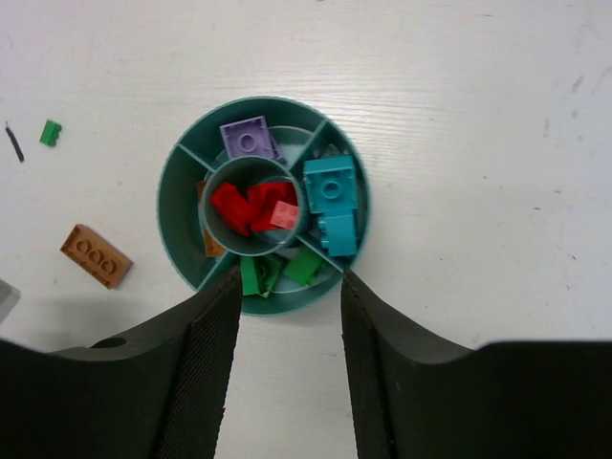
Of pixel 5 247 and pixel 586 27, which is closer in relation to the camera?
pixel 586 27

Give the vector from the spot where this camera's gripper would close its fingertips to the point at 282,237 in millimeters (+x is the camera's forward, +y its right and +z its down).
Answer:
(112, -10, -15)

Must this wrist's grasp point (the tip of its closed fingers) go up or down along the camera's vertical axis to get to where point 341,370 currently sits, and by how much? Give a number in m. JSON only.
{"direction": "down", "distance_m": 0.109}

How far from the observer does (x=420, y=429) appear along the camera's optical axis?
5.6 cm

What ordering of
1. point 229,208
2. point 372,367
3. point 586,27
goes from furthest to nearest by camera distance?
point 586,27 → point 229,208 → point 372,367

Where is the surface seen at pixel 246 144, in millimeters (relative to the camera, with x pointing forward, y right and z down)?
(278, -44, -67)

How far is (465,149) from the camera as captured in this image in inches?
12.88

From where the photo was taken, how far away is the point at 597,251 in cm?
31.8

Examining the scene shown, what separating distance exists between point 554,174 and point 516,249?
2.80 inches

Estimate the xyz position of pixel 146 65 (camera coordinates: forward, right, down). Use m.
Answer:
(0.357, -0.153, -0.163)

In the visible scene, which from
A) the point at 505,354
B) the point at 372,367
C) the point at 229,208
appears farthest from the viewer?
the point at 229,208

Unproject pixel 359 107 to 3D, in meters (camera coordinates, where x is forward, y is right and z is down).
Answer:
(0.336, 0.047, -0.115)

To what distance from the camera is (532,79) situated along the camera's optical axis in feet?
1.05

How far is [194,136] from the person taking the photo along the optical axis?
265 mm

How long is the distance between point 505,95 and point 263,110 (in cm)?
21.3

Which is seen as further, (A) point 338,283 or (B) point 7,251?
(B) point 7,251

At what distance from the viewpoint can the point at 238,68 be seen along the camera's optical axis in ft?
1.14

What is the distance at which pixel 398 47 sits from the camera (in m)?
0.33

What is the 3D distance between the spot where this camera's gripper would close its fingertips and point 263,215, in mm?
115

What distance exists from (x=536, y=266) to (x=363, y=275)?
15.0cm

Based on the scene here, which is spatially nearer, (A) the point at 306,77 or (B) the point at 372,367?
(B) the point at 372,367

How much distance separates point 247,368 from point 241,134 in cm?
21.7

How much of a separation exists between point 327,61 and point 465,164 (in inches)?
6.06

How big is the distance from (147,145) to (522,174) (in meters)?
0.34

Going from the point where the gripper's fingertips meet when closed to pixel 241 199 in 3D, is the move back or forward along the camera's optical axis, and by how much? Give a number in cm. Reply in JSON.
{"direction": "forward", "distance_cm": 10.1}

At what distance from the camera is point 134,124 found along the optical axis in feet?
1.18

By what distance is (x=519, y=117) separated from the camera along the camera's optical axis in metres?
0.32
